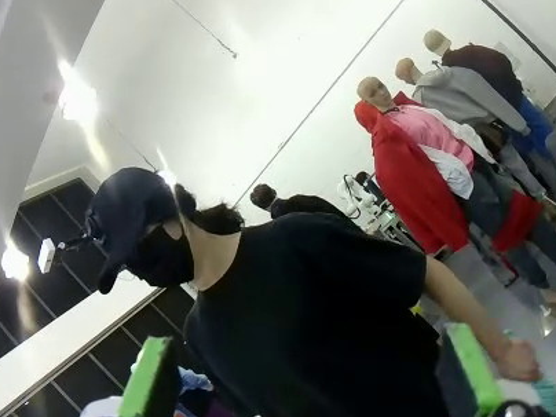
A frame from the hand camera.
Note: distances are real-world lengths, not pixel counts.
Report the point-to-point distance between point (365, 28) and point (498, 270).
3.09 m
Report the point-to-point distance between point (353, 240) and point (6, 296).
6.31 m
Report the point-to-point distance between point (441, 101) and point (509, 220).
1.12 m
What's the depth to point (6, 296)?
5.84 m
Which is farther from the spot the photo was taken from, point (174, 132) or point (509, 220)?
Point (174, 132)
